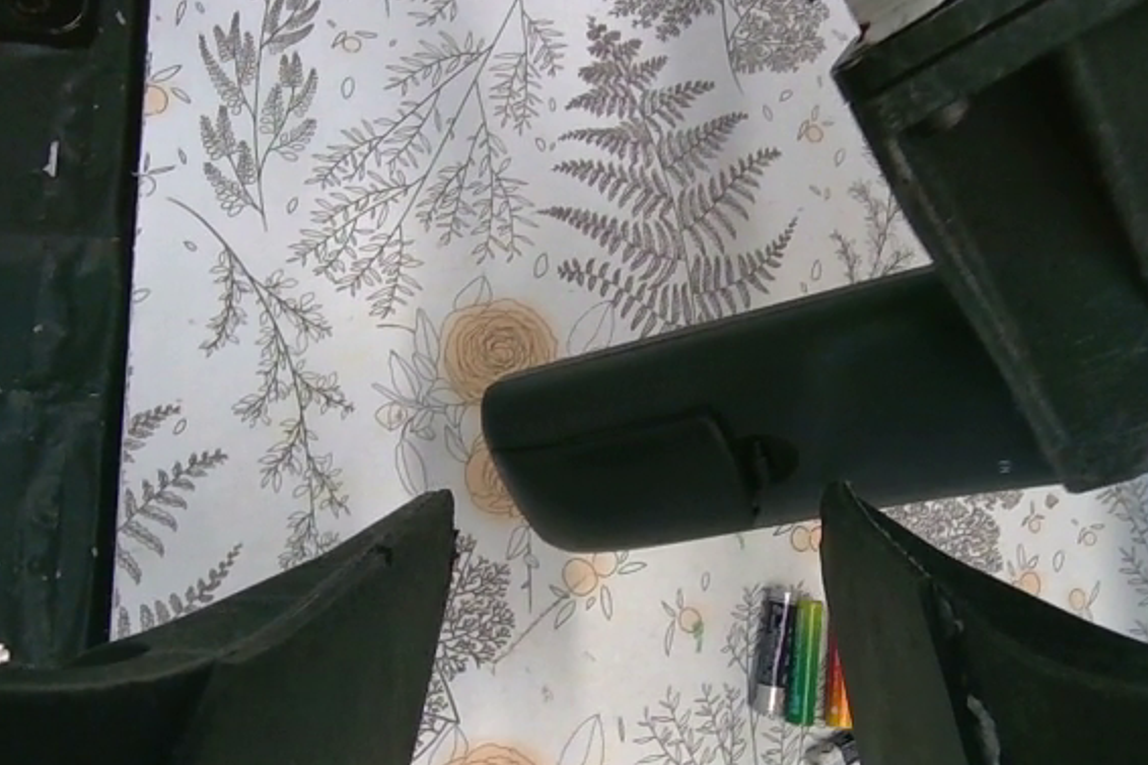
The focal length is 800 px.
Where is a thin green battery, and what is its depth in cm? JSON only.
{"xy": [802, 697], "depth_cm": 27.6}
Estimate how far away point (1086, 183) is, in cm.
10.5
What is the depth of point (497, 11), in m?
0.29
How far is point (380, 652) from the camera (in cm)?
10.7
